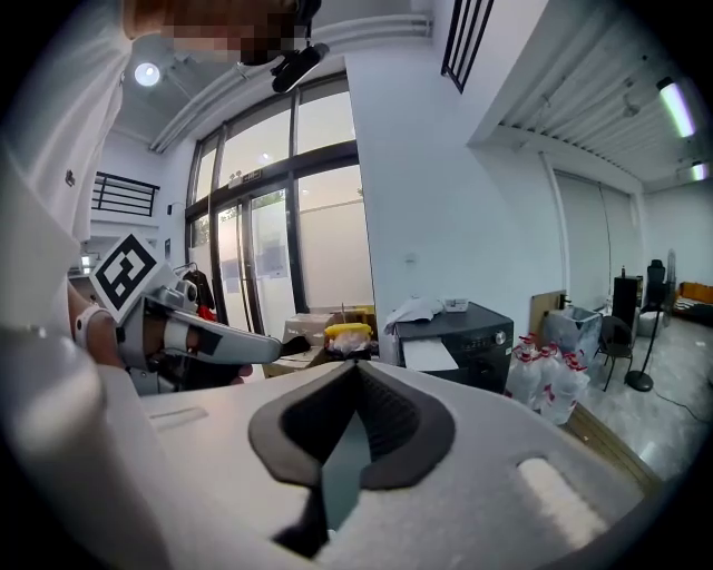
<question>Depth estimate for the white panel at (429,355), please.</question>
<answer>roughly 23.6 in</answer>
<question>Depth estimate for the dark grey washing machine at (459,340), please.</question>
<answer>roughly 25.9 in</answer>
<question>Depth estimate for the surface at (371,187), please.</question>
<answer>roughly 59.6 in</answer>
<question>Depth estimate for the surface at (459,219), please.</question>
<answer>roughly 54.1 in</answer>
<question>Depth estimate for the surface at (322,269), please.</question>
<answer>roughly 79.5 in</answer>
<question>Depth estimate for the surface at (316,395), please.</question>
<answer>roughly 2.8 in</answer>
